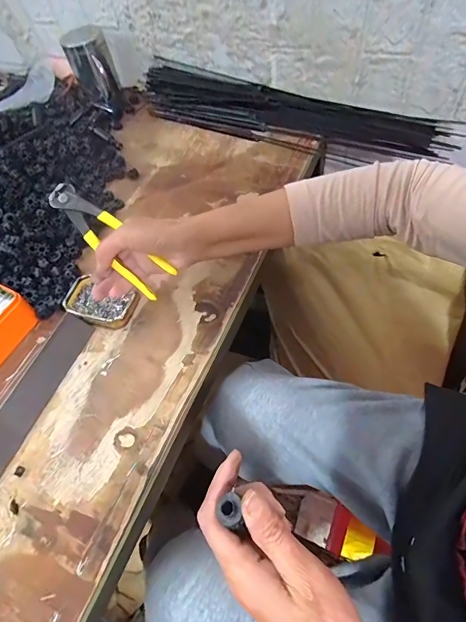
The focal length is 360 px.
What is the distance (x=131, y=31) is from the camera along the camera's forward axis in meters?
0.651

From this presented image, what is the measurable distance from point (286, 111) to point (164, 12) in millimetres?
263

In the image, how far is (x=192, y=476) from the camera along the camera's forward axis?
2.389 feet

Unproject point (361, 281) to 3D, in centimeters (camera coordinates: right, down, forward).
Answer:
(28.1, -6.5, 78.9)

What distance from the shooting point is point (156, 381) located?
1.338ft

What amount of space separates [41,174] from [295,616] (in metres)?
0.617

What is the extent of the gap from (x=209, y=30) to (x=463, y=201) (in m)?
0.522

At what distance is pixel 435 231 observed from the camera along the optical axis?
33.8 cm

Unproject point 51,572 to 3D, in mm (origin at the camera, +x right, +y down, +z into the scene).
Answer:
(-161, 231, 319)

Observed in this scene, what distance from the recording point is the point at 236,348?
119.9cm

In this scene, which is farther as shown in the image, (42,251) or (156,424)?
(42,251)

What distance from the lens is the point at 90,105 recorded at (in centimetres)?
68.7

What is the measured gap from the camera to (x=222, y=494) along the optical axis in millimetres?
247

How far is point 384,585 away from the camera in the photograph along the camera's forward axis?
38.2 centimetres

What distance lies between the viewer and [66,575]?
31.7cm

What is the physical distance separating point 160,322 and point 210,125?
1.311 ft

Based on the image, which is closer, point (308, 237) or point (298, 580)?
point (298, 580)

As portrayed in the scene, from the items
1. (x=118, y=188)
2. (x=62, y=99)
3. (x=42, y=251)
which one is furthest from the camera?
(x=62, y=99)

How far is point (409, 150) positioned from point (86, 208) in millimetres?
487

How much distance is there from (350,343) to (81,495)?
2.082ft

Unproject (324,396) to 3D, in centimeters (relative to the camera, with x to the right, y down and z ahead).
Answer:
(11.1, 10.4, 43.8)

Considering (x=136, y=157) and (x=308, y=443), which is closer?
(x=308, y=443)

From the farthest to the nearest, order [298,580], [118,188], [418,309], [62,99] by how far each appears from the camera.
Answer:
[418,309] → [62,99] → [118,188] → [298,580]
